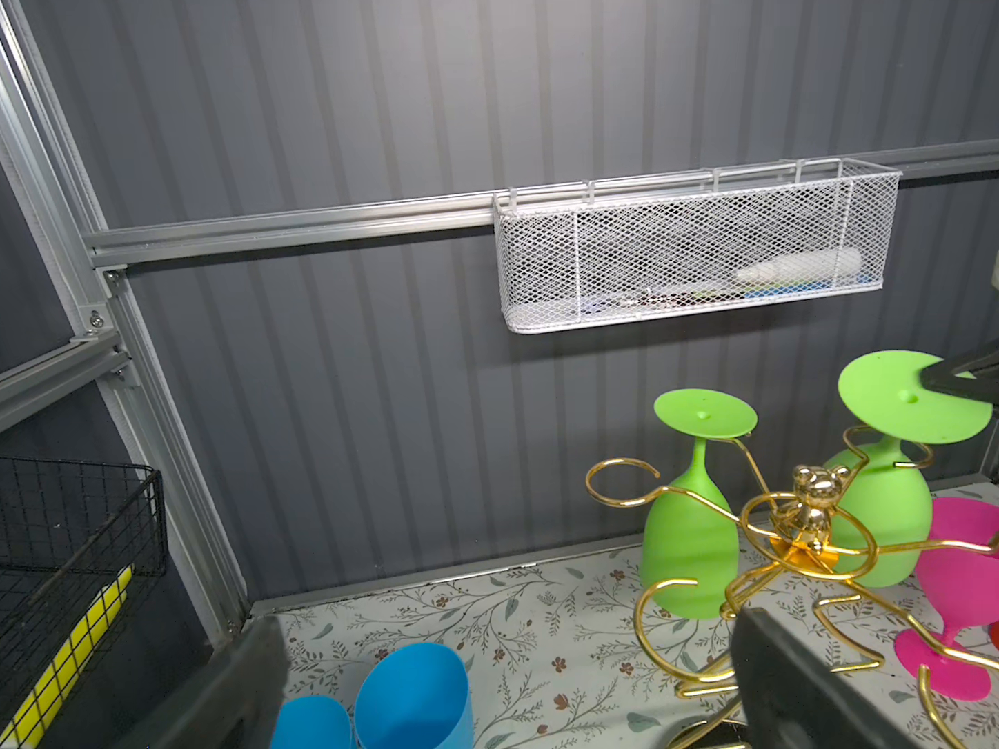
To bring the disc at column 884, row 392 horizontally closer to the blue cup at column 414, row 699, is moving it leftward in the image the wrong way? no
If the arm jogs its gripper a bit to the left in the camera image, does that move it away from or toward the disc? away from
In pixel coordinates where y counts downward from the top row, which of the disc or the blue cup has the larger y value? the blue cup
